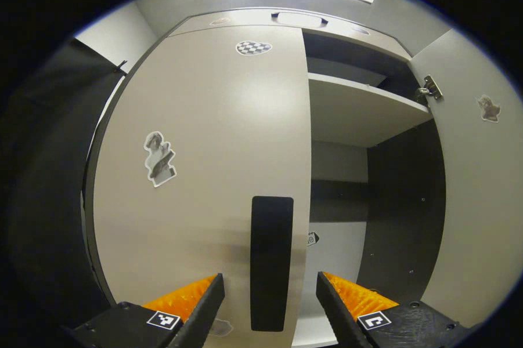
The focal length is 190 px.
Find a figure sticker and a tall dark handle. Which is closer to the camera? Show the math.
Figure sticker: pixel (160, 158), depth ≈ 15.3 cm
Tall dark handle: pixel (271, 262), depth ≈ 12.8 cm
Depths: 12.8 < 15.3
Closer to the camera: tall dark handle
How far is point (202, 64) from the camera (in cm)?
16.2
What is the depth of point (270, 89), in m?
0.167
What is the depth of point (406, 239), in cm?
30.8
